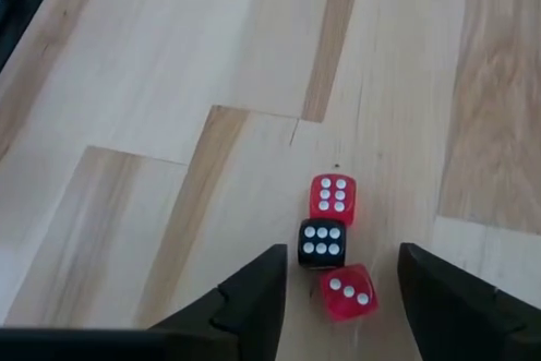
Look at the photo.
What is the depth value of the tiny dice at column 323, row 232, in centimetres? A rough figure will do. Around 10 cm
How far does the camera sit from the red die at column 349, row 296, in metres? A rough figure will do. Around 0.10 m
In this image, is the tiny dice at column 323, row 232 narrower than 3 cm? Yes
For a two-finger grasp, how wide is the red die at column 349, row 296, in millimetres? Around 14 mm
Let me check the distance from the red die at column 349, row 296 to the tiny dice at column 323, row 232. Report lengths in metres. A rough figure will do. Around 0.02 m
